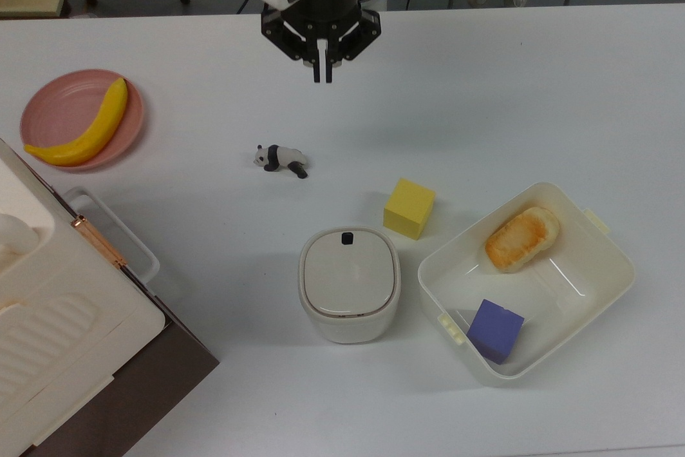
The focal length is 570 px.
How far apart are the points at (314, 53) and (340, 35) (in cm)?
4.1
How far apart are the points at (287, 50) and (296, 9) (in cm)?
8.0
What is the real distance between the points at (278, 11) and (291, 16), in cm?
2.1
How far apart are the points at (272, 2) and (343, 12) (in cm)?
10.0
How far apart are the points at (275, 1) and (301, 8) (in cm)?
7.7
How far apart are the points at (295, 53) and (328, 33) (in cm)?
4.9
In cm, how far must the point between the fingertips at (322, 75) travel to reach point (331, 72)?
2.4
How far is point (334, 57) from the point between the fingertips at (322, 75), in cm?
5.1
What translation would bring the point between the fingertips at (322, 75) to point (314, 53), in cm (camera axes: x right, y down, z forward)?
-0.3, -1.0, -5.4
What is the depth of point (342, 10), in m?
0.569
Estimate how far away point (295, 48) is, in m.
0.643
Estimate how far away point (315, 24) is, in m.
0.610
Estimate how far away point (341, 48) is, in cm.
65.9
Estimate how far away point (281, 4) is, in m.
0.493
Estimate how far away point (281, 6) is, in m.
0.494
